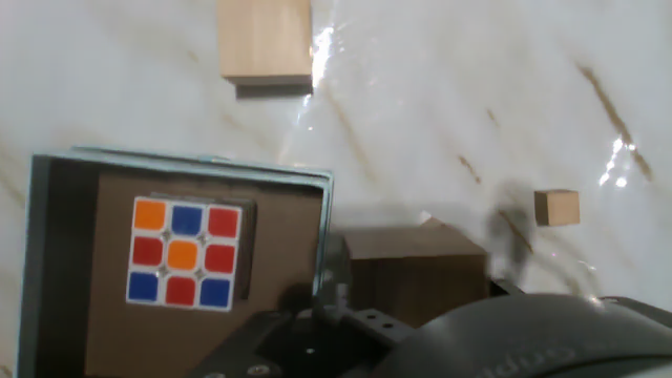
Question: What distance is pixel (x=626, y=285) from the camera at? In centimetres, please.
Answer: Approximately 32.5cm

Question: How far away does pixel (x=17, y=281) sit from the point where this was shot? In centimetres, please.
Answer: Approximately 30.7cm

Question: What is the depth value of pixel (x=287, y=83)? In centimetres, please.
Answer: Approximately 28.2cm

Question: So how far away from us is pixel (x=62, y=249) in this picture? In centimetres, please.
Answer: Approximately 27.1cm

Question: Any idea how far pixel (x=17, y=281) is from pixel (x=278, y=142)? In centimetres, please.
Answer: Approximately 19.1cm

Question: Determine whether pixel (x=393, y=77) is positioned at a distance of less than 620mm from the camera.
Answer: Yes

